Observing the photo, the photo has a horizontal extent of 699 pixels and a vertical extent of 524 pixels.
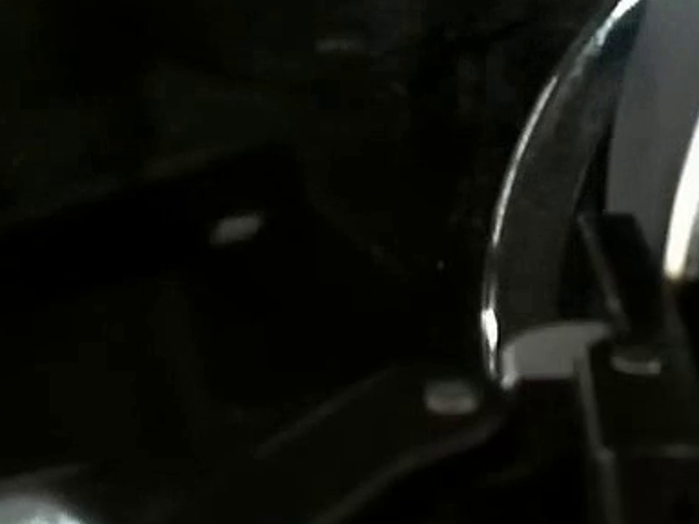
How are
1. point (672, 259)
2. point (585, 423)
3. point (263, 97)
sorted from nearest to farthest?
1. point (585, 423)
2. point (672, 259)
3. point (263, 97)

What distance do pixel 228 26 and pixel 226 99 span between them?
14 millimetres

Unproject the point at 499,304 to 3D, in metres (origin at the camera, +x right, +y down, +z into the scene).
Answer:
(0.029, 0.008, 0.258)

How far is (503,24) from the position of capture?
24.6cm

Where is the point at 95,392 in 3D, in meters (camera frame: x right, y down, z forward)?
(-0.050, 0.026, 0.272)

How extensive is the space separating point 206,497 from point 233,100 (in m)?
0.152

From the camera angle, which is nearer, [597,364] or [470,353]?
[597,364]

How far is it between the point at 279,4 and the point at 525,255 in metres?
0.067

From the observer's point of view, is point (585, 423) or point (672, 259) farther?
point (672, 259)

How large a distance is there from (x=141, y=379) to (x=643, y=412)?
6.52 inches

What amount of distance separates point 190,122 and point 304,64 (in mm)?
25

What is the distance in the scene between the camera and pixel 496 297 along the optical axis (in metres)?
0.258

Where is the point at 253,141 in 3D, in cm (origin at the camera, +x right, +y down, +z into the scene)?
(-1.8, -2.3, 25.5)

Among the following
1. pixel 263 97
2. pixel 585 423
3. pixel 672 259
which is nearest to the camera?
pixel 585 423

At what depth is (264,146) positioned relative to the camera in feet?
0.838

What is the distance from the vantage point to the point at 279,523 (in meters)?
0.105

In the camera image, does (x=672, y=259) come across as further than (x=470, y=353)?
No

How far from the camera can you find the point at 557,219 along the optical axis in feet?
0.831

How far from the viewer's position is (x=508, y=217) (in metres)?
0.254

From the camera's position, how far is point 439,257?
0.260m

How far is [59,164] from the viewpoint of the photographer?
259mm

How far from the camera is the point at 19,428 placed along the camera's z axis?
27.5 centimetres

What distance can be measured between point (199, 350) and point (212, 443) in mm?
20
